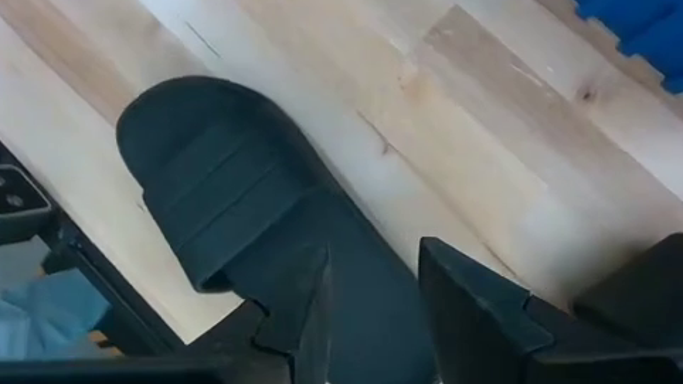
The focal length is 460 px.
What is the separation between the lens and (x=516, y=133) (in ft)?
0.88

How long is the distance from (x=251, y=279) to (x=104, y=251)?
13.5 cm

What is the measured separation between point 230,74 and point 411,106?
11.8 cm

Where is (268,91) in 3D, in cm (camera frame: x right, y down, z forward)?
(-4.6, -6.4, 29.3)

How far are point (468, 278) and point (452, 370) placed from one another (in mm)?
19

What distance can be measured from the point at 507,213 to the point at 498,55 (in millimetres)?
92

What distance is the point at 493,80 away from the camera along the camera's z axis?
0.886 ft

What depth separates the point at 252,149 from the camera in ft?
0.79

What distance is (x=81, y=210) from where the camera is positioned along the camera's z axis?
315 mm

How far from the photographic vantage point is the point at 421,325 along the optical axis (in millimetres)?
254

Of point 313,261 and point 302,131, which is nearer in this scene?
point 313,261

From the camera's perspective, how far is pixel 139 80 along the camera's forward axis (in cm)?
30.7

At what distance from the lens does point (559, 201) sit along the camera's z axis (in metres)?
0.27

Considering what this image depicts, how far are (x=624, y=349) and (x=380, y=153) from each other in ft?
0.74

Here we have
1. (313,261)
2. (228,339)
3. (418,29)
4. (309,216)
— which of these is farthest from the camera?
(418,29)

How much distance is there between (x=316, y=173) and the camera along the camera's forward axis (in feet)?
0.81

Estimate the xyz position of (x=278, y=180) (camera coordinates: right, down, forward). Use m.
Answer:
(-0.032, -0.006, 0.233)

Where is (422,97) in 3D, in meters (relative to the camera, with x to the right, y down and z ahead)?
(0.049, -0.057, 0.277)

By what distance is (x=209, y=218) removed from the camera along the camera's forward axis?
0.23 m

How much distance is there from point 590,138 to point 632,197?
41 mm

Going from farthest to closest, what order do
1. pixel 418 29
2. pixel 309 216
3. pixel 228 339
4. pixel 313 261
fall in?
pixel 418 29
pixel 309 216
pixel 313 261
pixel 228 339

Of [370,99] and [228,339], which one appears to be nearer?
[228,339]

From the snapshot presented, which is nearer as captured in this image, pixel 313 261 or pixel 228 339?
pixel 228 339
